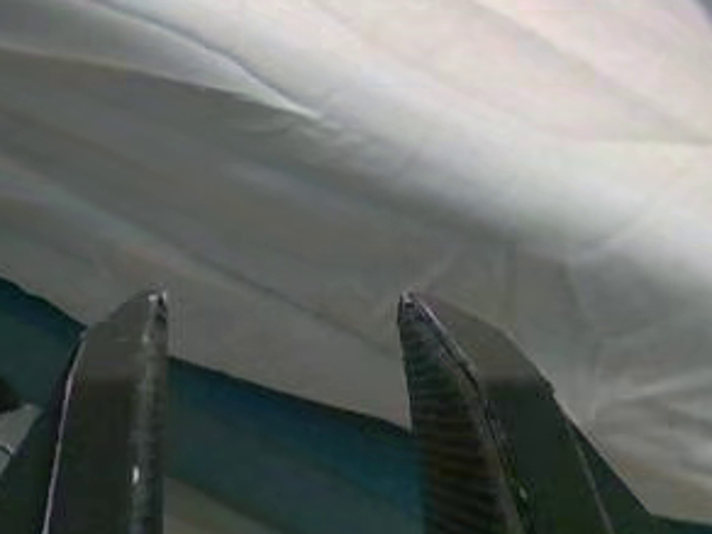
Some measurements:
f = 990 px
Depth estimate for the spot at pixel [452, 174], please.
Estimated at 23.0 cm.

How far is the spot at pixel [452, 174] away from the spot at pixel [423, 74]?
About 2.3 cm, straight-line.

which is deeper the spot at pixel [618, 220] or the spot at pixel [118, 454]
The spot at pixel [618, 220], it's more distant.

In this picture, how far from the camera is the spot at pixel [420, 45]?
About 22.4 cm from the camera.

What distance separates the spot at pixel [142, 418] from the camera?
8.4 cm, roughly.

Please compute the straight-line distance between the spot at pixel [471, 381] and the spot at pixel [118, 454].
roughly 3.2 cm

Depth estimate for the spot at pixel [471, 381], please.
I'd estimate 9.2 cm.

